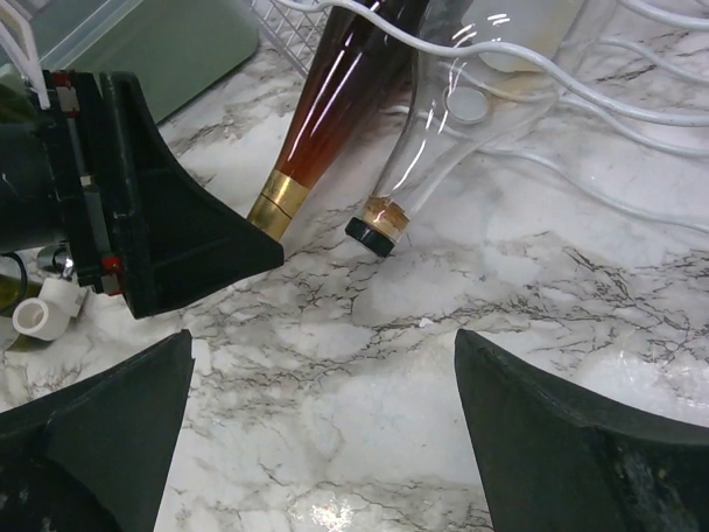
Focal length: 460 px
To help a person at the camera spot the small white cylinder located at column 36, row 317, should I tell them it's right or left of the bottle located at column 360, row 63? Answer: Left
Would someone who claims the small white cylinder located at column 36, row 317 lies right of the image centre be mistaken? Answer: Yes
